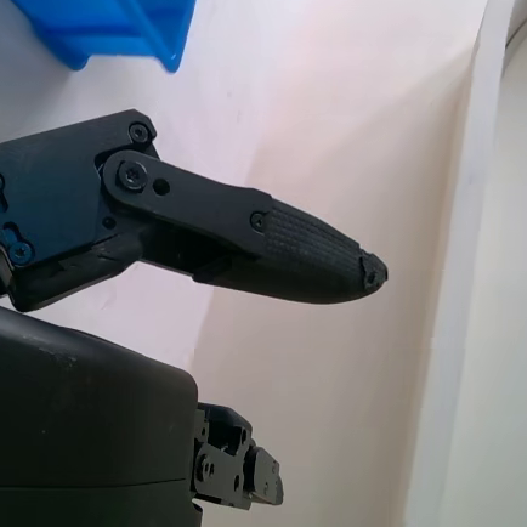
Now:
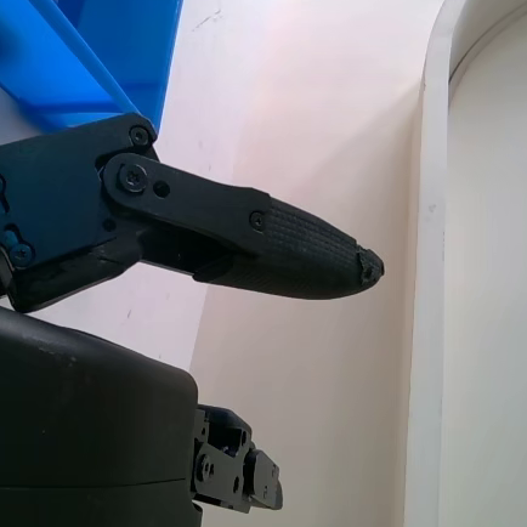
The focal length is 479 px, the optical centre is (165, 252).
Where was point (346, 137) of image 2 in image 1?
[386, 102]
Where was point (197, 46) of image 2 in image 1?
out of view
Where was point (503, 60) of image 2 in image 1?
out of view
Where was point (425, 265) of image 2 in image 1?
[456, 239]
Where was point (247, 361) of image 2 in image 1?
[260, 324]
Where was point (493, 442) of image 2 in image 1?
[507, 426]
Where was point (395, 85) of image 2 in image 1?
[445, 48]
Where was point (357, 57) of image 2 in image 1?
[407, 16]
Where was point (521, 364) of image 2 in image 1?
out of view
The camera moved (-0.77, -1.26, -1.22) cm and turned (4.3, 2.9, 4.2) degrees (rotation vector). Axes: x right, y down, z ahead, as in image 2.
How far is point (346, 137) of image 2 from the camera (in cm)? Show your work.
Match in image 1: (386, 102)
Lens distortion: small
Without the rotation = (386, 102) rotated by (-4.3, -2.9, -4.2) degrees = (343, 129)
Parallax in y = 129 - 137 = -8 px, too small to triangulate
Depth by eye ≈ 88.2 cm
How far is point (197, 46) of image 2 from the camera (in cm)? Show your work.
Match in image 1: out of view, so can't triangulate
Depth by eye ≈ 49.9 cm
